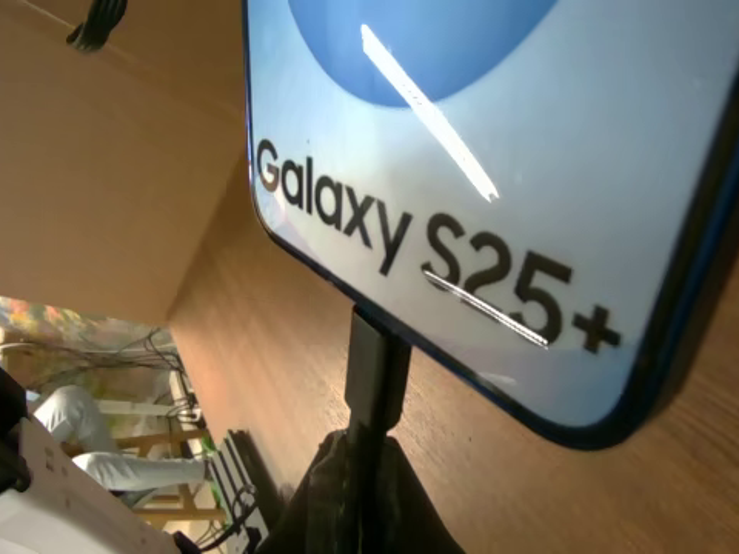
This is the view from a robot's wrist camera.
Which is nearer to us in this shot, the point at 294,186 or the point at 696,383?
The point at 294,186
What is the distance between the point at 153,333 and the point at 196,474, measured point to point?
802 millimeters
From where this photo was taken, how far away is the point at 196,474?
1604 millimeters
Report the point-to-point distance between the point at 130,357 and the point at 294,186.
2370 millimeters
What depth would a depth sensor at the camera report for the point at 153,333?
2185 millimeters
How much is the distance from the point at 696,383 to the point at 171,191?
714 millimeters
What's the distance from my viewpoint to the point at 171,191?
766 millimeters
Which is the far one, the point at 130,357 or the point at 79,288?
The point at 130,357
